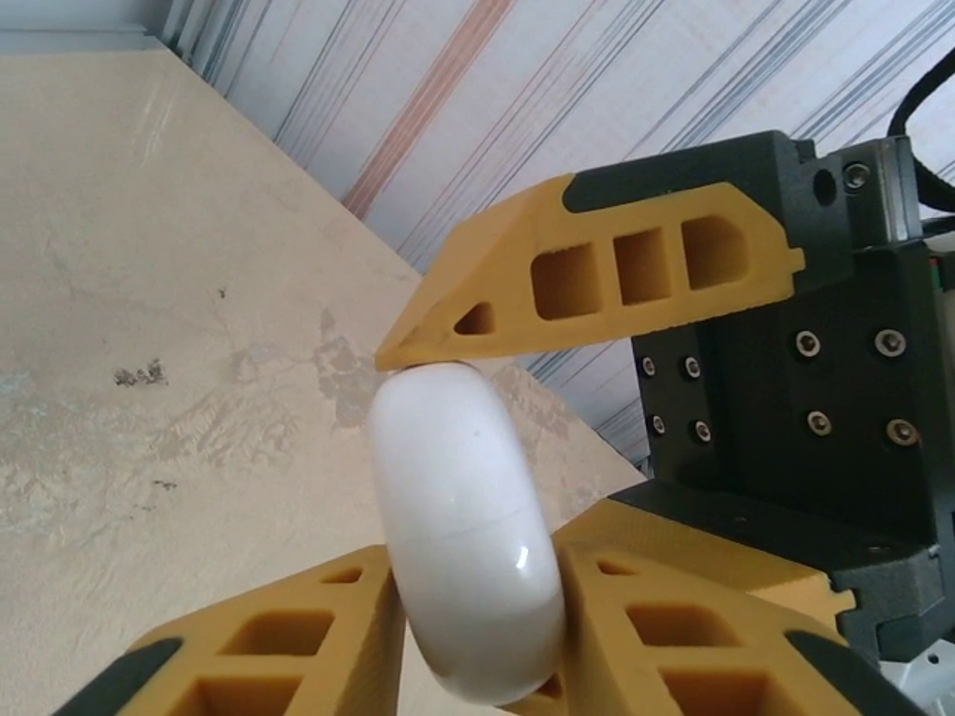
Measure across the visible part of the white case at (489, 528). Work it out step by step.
Physical size ≈ 2.0 cm
Endpoints: (390, 554), (544, 514)
Size in the image = √((544 - 390)² + (554 - 514)²) = 159 px
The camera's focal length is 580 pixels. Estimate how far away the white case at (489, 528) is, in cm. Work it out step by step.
Depth = focal length · physical size / size in the image = 580 · 2.0 / 159 = 7.3 cm
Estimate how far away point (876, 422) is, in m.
0.104
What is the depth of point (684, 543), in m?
0.115
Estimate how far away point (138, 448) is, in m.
0.325
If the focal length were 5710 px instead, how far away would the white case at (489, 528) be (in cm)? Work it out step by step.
Depth = focal length · physical size / size in the image = 5710 · 2.0 / 159 = 71.8 cm
